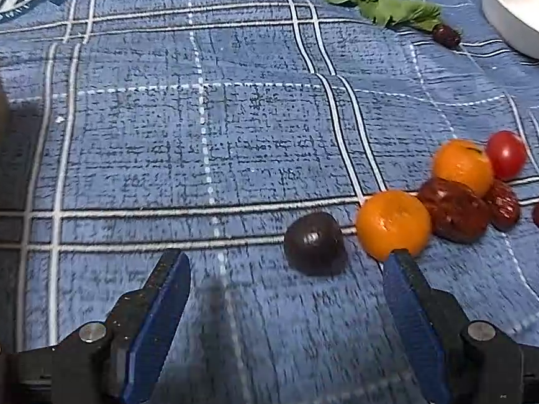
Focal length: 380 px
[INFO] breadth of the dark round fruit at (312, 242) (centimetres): 2
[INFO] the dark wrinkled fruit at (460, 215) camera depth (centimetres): 17
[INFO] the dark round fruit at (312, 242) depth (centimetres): 14
